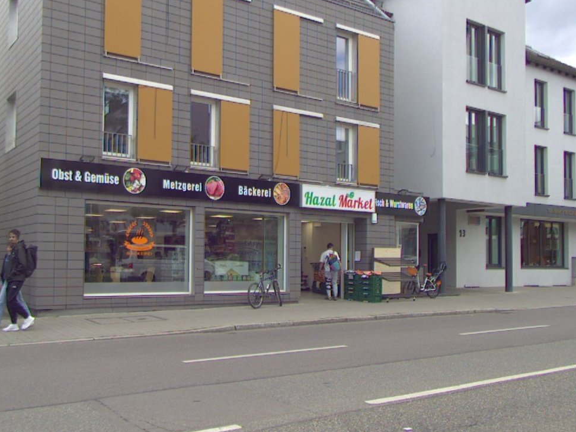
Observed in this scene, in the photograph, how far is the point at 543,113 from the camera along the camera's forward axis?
3128 centimetres

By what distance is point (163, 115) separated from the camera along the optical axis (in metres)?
14.6

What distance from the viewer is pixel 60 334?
9.81 m

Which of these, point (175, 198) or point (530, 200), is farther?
point (530, 200)

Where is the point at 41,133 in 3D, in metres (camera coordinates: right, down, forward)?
(-5.58, -1.81, 12.66)

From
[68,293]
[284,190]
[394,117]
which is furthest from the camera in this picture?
[394,117]

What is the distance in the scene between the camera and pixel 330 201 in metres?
18.0

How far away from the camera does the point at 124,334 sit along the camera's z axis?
33.5 feet

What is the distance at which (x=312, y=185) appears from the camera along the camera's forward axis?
17617mm

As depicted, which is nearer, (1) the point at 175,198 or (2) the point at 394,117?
(1) the point at 175,198

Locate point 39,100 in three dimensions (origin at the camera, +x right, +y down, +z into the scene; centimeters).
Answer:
(-562, -252, 1265)

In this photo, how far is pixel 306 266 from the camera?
2198cm

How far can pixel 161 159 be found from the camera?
1457cm

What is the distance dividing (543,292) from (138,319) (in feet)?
54.3

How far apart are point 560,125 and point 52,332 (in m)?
29.8

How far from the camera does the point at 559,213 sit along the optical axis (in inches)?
1175

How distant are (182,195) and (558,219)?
78.5ft

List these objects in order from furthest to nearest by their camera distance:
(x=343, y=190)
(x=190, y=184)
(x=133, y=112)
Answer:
(x=343, y=190) → (x=190, y=184) → (x=133, y=112)

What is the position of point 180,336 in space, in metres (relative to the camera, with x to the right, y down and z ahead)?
(-1.89, 2.04, 10.01)

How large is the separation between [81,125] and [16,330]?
5.13m

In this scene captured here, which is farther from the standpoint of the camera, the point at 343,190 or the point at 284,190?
the point at 343,190

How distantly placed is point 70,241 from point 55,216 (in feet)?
2.18

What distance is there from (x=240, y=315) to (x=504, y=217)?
15452 mm
